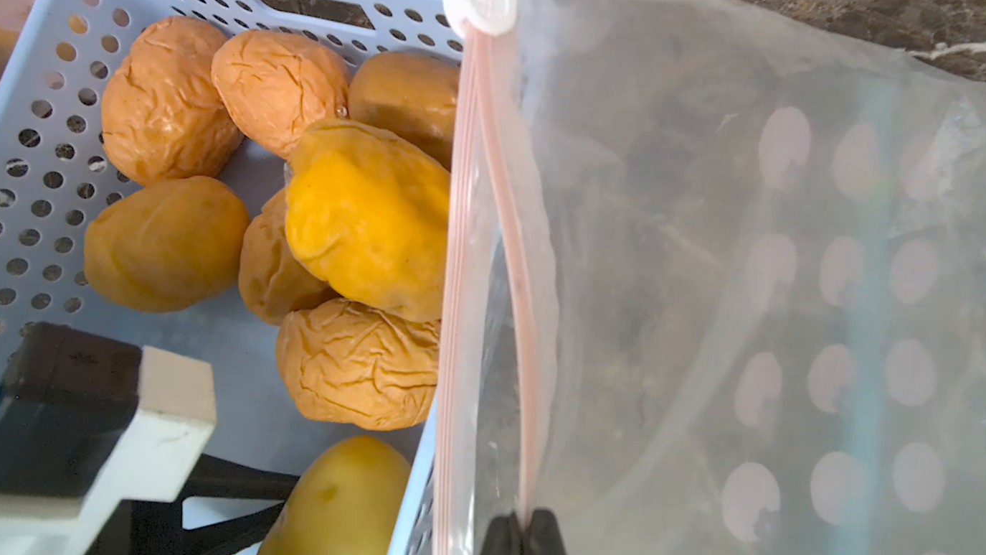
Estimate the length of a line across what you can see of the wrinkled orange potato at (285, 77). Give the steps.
Real size ≈ 5.8 cm
Opposite edges: (232, 117), (326, 48)
Size in the image = √((326 − 232)² + (117 − 48)²) = 117 px
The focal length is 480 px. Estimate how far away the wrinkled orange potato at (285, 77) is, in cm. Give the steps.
Distance = focal length × real size ÷ size in the image = 480 × 5.8 ÷ 117 = 23.8 cm
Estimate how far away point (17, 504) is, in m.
0.113
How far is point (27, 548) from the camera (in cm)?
12.1
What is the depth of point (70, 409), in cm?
10.9
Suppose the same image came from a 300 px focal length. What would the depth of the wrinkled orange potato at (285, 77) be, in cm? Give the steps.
Distance = focal length × real size ÷ size in the image = 300 × 5.8 ÷ 117 = 14.9 cm
